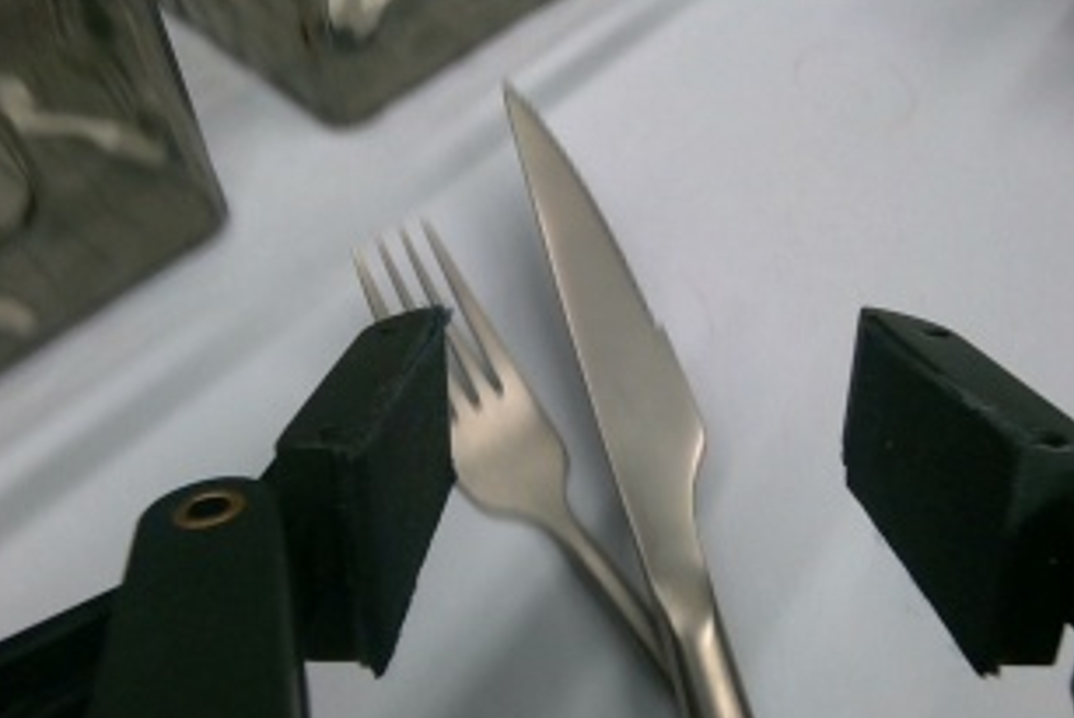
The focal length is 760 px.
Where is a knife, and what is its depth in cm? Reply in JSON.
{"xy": [648, 418], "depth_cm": 15.2}
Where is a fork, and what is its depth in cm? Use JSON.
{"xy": [509, 453], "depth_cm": 15.8}
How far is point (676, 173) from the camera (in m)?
0.211
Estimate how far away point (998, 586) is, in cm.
7.1
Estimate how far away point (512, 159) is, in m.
0.207
